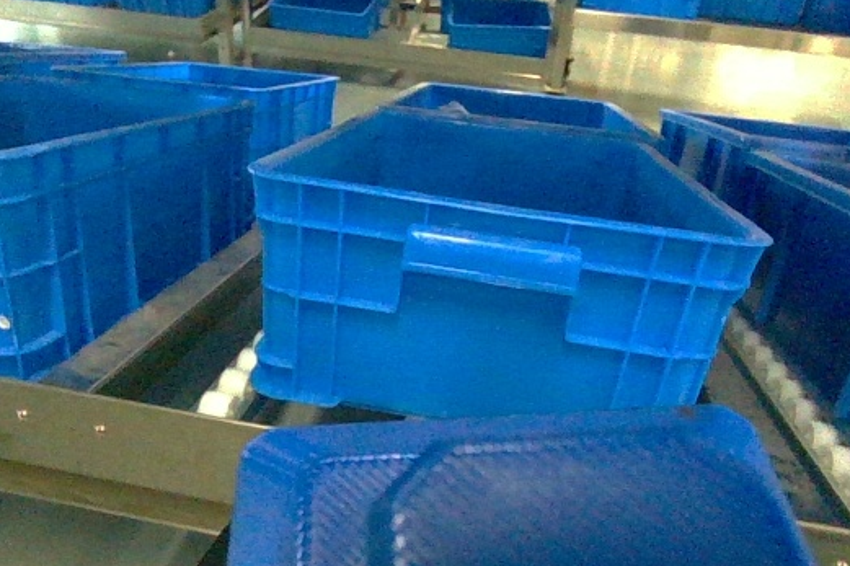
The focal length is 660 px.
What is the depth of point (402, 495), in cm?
7.6
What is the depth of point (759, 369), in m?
0.61
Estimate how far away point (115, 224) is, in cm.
51.8
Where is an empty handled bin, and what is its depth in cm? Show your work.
Location: (498, 274)
Edges: (265, 247), (739, 295)
Apparent size = sqrt((739 - 265)^2 + (295 - 247)^2) = 476 px
Physical size: about 29.4 cm
Depth = focal length * physical size / apparent size = 660 * 29.4 / 476 = 40.8 cm
